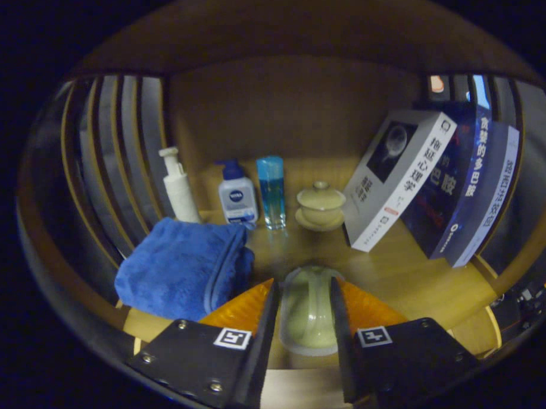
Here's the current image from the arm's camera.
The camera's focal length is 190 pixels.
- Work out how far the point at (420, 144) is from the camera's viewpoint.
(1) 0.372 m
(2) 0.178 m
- 2
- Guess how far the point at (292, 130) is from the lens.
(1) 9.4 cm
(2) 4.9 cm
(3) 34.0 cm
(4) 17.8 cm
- 3
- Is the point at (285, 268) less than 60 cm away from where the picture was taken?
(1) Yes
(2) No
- 1
